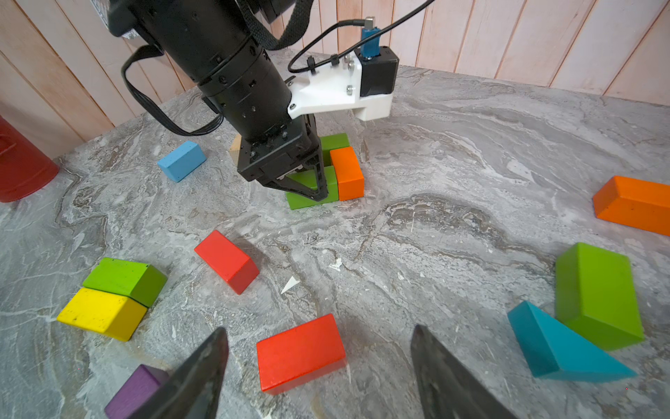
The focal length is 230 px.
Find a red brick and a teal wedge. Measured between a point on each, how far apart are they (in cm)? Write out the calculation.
Red brick: pixel (300, 352), depth: about 16.4 cm
Teal wedge: pixel (558, 348), depth: about 14.5 cm
Difference across the image: about 16.3 cm
Depth difference = 16.4 - 14.5 = 1.9 cm
Total distance = sqrt(difference across the image^2 + depth difference^2) = sqrt(16.3^2 + 1.9^2) = 16.4 cm
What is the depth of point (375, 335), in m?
0.189
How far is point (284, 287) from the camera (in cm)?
22.6
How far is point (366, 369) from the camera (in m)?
0.176
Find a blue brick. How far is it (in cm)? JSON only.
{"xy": [181, 164], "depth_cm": 34.8}
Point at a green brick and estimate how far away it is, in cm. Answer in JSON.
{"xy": [598, 312], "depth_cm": 15.5}
